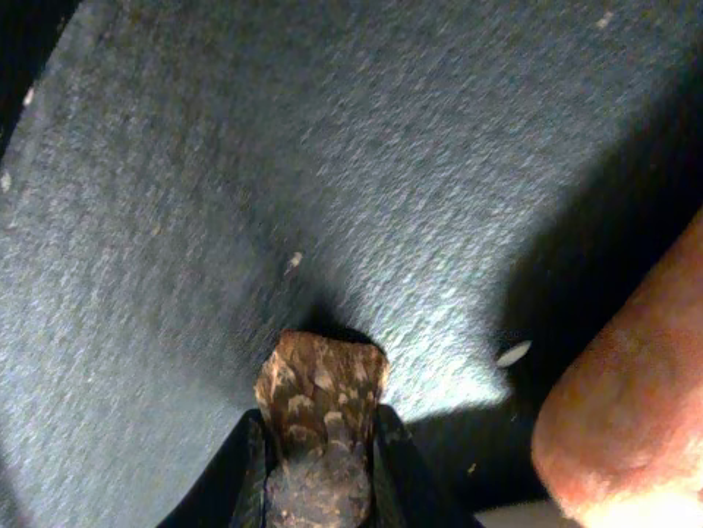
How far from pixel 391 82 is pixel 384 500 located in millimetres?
67

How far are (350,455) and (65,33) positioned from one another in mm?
83

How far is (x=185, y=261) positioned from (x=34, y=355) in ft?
0.124

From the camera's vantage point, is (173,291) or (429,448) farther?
(429,448)

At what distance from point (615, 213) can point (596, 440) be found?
0.042 meters

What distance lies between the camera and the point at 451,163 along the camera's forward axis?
8.5cm

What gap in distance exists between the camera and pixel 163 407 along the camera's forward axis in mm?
99

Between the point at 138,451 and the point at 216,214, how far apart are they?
5.9 cm

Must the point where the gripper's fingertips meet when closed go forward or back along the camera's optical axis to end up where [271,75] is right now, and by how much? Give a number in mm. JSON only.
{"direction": "back", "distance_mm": 19}

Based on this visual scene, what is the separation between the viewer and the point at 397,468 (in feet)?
0.225

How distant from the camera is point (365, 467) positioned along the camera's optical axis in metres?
0.084

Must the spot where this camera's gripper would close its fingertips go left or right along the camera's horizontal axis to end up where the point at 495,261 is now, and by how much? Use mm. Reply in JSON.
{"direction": "right", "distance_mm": 34}

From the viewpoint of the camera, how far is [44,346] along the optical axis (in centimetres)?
9.1

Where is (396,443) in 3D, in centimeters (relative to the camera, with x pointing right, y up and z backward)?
(0.7, -2.9, -7.6)

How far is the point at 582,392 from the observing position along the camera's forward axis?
8.9cm

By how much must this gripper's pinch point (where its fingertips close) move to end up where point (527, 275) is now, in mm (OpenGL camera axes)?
(41, 32, -1)

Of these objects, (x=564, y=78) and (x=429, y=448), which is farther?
(x=429, y=448)

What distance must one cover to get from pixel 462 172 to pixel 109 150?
0.200 feet

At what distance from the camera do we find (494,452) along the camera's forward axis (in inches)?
4.51

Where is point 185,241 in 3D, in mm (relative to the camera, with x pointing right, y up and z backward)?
(-31, 4, -85)

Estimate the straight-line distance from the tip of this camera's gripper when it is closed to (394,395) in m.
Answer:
0.019

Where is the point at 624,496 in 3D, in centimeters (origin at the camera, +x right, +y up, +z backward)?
(4.6, -3.9, -8.2)

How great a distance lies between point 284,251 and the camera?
0.088 meters

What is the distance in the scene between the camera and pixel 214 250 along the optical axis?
87mm
